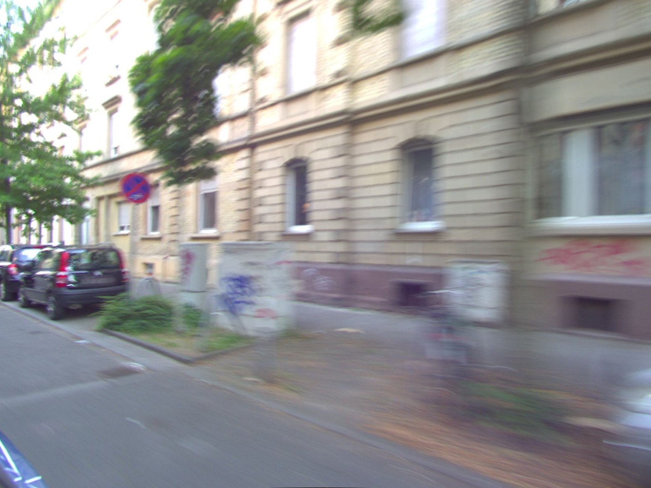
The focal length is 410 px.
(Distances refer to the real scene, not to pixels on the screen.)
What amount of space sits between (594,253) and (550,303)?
980mm

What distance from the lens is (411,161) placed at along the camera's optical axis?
9020 mm

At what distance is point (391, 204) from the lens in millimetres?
8595

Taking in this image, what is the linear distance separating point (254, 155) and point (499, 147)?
22.2ft

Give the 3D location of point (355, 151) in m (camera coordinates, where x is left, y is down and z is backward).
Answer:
(-0.68, -2.05, -9.26)

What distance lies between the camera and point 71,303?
8.30 metres

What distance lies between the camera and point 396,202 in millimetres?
8607

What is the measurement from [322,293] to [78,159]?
14.0 m

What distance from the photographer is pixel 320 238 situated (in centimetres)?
974

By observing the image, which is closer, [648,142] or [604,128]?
[648,142]

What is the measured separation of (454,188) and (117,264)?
7.31 m

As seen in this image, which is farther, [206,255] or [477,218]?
[206,255]

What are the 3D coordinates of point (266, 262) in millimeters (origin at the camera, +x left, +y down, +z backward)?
(956, 292, -6542)

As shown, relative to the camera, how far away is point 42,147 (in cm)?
1529

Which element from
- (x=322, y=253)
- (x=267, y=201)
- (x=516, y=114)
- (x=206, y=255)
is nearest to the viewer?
(x=516, y=114)

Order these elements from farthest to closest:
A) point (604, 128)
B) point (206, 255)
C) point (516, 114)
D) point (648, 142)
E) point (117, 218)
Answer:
point (117, 218) → point (206, 255) → point (604, 128) → point (648, 142) → point (516, 114)

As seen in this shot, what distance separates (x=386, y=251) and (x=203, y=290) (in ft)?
12.8

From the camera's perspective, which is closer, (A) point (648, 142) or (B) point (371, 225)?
(A) point (648, 142)

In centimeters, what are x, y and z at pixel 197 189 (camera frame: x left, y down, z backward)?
(426, -177, -1347)

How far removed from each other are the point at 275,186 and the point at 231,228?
222 cm

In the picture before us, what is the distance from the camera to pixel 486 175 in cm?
734

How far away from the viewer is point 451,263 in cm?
774

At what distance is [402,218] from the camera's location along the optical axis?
8737mm
